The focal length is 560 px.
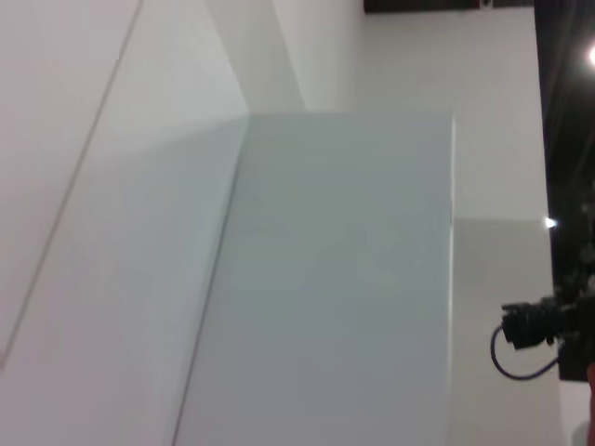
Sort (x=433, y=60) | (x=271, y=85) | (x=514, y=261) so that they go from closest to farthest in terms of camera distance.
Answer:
(x=271, y=85) < (x=514, y=261) < (x=433, y=60)

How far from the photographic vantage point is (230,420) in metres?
0.85

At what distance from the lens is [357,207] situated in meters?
1.00

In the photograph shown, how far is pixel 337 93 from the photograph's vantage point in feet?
7.59

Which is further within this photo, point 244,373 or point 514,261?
point 514,261

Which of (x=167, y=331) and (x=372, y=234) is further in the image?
(x=372, y=234)

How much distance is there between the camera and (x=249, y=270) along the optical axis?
3.212 ft

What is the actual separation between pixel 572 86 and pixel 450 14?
215.0cm

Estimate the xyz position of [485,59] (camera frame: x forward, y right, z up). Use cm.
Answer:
(271.9, 92.5, 79.5)

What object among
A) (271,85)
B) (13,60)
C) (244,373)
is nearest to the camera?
(13,60)

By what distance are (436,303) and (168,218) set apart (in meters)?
0.43

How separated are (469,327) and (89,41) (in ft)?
5.89

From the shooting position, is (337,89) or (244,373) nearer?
(244,373)

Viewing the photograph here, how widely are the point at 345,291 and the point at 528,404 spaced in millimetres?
1310

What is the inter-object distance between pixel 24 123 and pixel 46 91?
0.152 feet

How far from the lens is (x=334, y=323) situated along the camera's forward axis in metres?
0.90

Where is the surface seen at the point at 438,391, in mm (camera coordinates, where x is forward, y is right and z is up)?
(819, 211, -239)

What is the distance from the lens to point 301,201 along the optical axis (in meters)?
1.03

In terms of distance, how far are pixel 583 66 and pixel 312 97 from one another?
3.37 m

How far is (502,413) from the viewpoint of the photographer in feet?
6.28

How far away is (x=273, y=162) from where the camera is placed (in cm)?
109.4

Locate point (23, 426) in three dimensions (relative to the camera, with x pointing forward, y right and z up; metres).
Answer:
(0.543, -0.254, -0.191)

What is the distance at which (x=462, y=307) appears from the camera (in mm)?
2121
